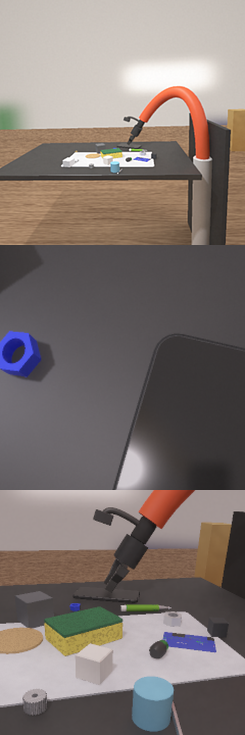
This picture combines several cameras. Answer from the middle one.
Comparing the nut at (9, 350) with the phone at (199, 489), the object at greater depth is the nut.
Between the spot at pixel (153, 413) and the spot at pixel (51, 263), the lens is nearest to the spot at pixel (153, 413).
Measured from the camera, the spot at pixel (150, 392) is 6.4 inches away.
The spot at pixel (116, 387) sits 6.9 inches from the camera.
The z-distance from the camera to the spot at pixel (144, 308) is 7.3 inches.
